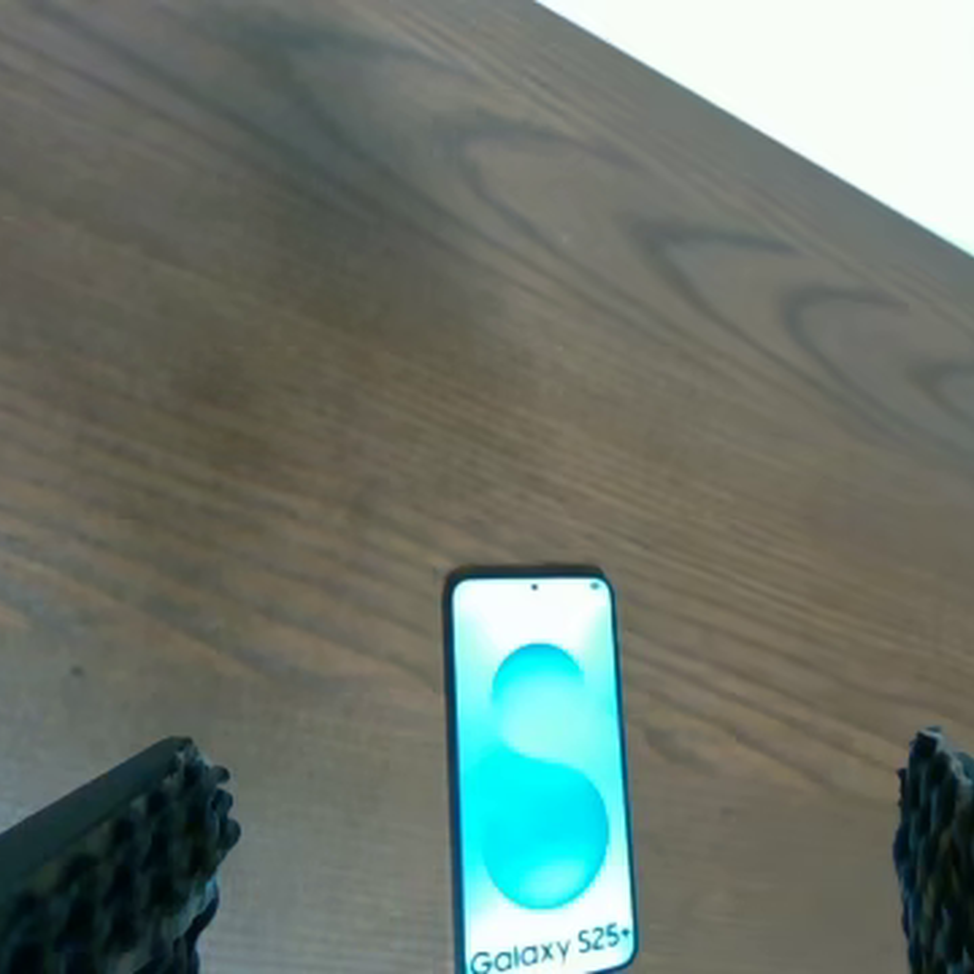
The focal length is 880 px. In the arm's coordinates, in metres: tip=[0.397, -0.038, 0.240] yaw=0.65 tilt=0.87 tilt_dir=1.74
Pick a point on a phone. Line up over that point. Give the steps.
Phone: pixel (528, 618)
Where the gripper would land: (222, 761)
Gap right in the image ~ 0.110 m
Gap up in the image ~ 0.057 m
Image right, in the arm's axes = (cos(yaw), sin(yaw)) = (cos(0.65), sin(0.65)) = (0.796, 0.605)
Image up, in the arm's axes = (-sin(yaw), cos(yaw)) = (-0.605, 0.796)
Move = gap right * image right + gap up * image up = 0.110 * (0.796, 0.605) + 0.057 * (-0.605, 0.796) = (0.053, 0.112) m
New position = tip + move = (0.397, -0.038) + (0.053, 0.112) = (0.450, 0.074) m
Distance to move = sqrt(0.053**2 + 0.112**2) = 0.124 m
Already lined up (within 0.02 m)? 0.124 >= 0.02, so no
